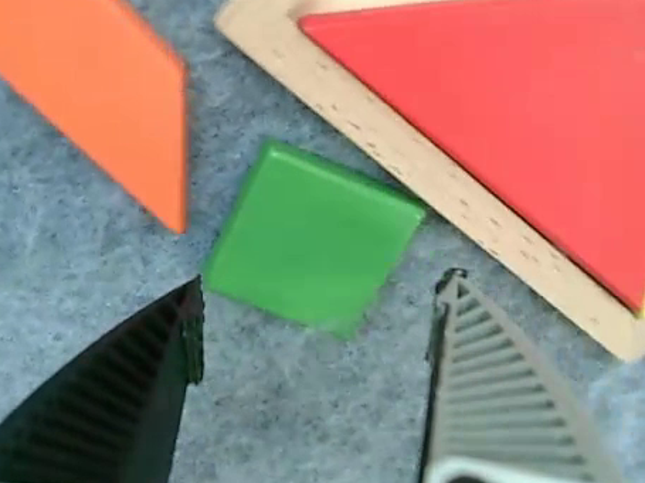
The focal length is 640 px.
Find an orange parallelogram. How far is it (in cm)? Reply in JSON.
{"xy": [74, 41], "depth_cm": 11.5}
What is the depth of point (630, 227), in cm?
12.9
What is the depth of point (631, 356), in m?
0.147
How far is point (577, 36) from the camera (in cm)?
11.4
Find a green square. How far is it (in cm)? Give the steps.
Location: (311, 237)
Edge pixels: (232, 206), (386, 279)
Apparent size = √((386 - 232)² + (279 - 206)²) = 170 px
Real size ≈ 3.6 cm
Depth = focal length × real size / apparent size = 640 × 3.6 / 170 = 13.6 cm
